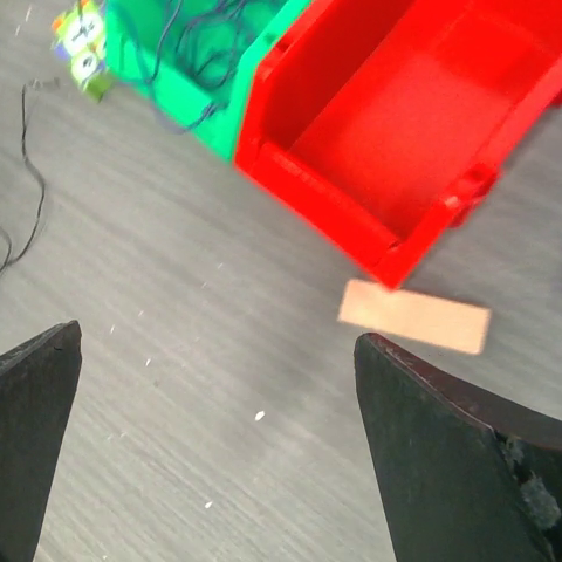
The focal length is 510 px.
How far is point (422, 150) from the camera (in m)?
0.299
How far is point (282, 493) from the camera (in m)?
0.292
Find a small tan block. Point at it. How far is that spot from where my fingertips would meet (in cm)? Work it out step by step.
Where the fingertips would meet: pixel (214, 340), depth: about 14.9 cm
Small tan block: pixel (412, 316), depth: about 27.3 cm
Ahead = object depth - fingertip depth = 27.3 - 14.9 = 12.4 cm
Right of the fingertips: about 10.4 cm
Down from the fingertips: about 0.2 cm
Straight-line distance = sqrt(ahead^2 + right^2 + down^2) = sqrt(12.4^2 + 10.4^2 + 0.2^2) = 16.2 cm
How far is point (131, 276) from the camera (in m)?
0.344
